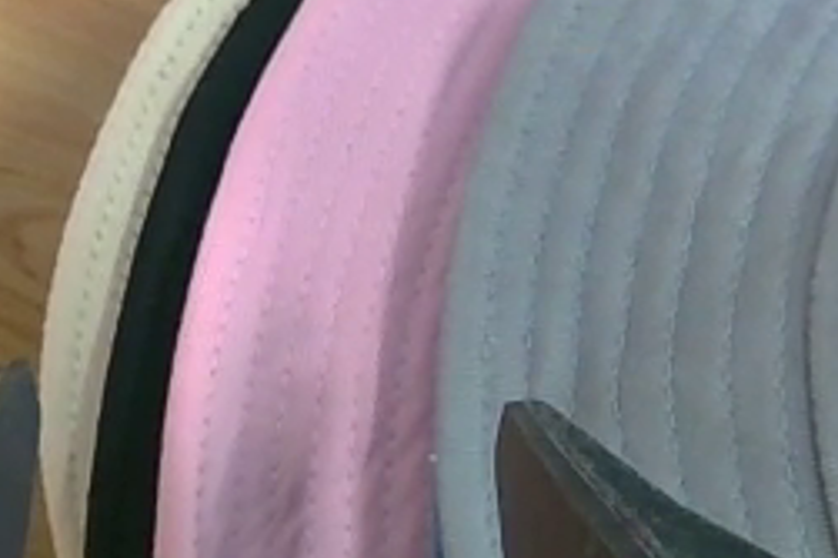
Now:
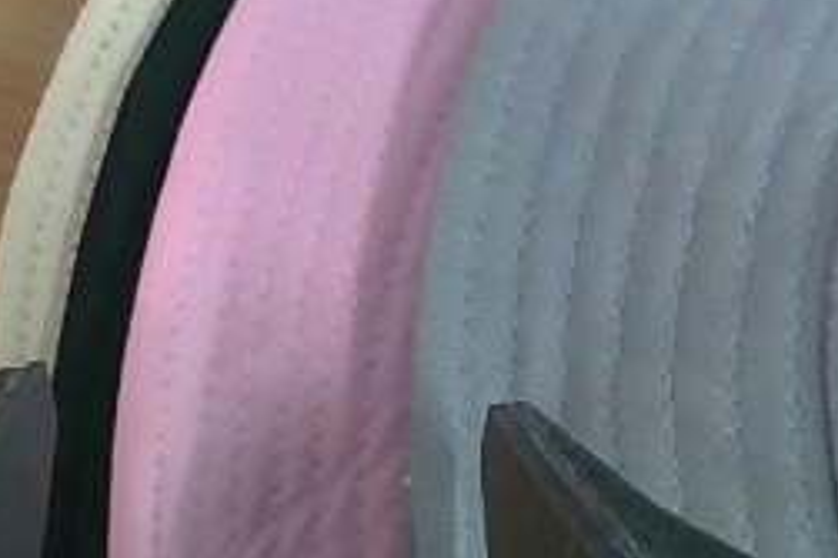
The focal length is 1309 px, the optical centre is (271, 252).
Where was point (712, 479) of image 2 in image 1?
[709, 458]
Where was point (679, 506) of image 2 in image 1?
[683, 488]
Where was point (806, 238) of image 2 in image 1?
[794, 244]
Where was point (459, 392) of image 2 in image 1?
[480, 383]
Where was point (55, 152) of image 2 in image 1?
[115, 166]
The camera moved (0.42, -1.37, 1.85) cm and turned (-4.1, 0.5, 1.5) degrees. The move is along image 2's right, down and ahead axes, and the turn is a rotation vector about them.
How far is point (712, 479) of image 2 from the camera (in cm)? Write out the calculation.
In image 1: (709, 458)
Lens distortion: small
Without the rotation = (709, 458) rotated by (4.1, -0.5, -1.5) degrees = (697, 351)
Disparity in y = 351 − 479 = -128 px
Pixels from centre = 351 − 252 = 99 px
Depth = (focal length × move down − pixels from centre × move ahead) ÷ disparity = (1309 × (-1.37) − 99 × 1.85) ÷ (-128) = (-1793.33 − 183.15) ÷ (-128) = -1976.48 ÷ (-128) = 15.4 cm
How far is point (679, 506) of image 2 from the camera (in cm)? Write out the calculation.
In image 1: (683, 488)
Lens distortion: small
Without the rotation = (683, 488) rotated by (4.1, -0.5, -1.5) degrees = (671, 381)
Disparity in y = 381 − 506 = -125 px
Pixels from centre = 381 − 252 = 129 px
Depth = (focal length × move down − pixels from centre × move ahead) ÷ disparity = (1309 × (-1.37) − 129 × 1.85) ÷ (-125) = (-1793.33 − 238.65) ÷ (-125) = -2031.98 ÷ (-125) = 16.3 cm
